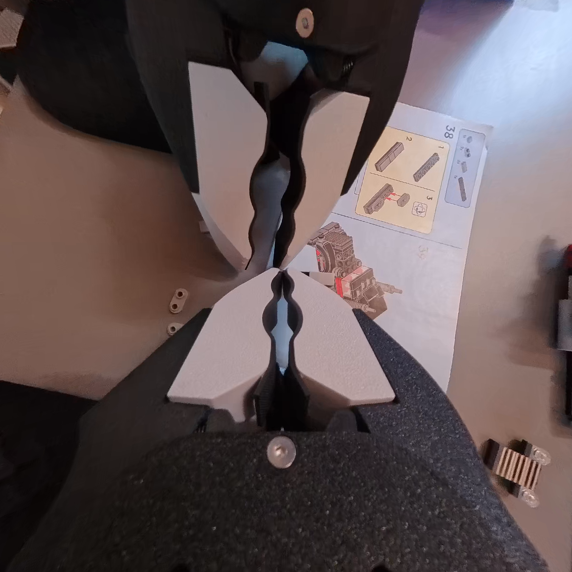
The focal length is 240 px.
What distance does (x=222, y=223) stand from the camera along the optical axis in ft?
0.357

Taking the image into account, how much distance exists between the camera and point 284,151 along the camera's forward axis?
0.451ft

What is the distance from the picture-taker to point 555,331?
159mm

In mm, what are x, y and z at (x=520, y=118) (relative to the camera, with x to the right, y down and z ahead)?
(170, -121, 174)

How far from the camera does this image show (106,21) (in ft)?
0.477

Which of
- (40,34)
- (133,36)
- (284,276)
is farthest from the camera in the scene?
(40,34)

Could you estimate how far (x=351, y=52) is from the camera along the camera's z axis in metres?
0.081

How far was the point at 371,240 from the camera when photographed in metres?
0.160

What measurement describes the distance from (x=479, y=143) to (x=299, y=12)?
0.168 m

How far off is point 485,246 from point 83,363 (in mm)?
268

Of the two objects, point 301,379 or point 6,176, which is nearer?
point 301,379

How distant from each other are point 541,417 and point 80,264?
0.307 meters

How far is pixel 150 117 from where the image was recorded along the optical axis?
0.146 metres

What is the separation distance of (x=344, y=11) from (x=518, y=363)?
0.676 feet

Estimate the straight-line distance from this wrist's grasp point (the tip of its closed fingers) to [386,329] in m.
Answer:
0.076

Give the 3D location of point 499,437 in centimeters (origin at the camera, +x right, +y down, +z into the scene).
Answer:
(13.4, 9.5, 15.0)

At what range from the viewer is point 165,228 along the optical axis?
0.509 feet

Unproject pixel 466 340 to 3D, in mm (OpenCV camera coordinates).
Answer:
(117, 35, 156)

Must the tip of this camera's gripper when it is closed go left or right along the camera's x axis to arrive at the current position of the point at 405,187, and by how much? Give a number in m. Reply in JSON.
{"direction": "right", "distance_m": 0.084}

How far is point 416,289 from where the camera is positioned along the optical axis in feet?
0.517

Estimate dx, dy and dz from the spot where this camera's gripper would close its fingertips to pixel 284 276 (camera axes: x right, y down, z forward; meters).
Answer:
(0.001, 0.003, -0.024)

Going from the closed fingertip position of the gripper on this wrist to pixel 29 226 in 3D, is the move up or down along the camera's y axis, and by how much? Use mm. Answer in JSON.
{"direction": "up", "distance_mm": 29}

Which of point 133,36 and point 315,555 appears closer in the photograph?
point 315,555

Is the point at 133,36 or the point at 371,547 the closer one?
the point at 371,547

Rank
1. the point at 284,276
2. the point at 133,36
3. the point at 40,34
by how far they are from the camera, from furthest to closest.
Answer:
the point at 40,34, the point at 284,276, the point at 133,36

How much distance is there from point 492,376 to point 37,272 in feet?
0.965
